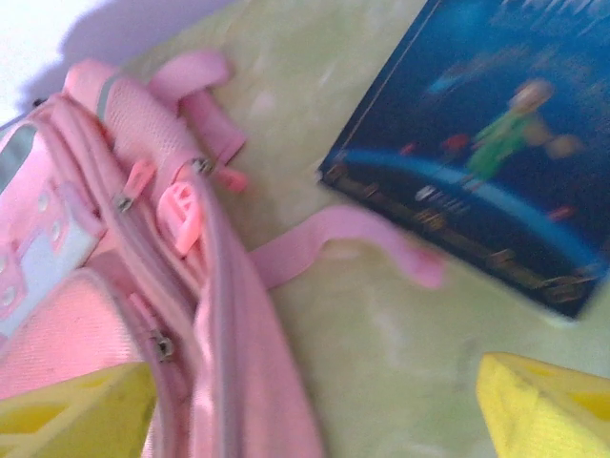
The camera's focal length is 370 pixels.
1. Tapping the blue picture book seen at (486, 143) on its right side as the camera sees it: will that move the blue picture book seen at (486, 143) away from the loose pink strap seen at (332, 222)?
no
2. Which side of the gripper, from the camera's view, would a correct description put the blue picture book seen at (486, 143) on, left or right?
right
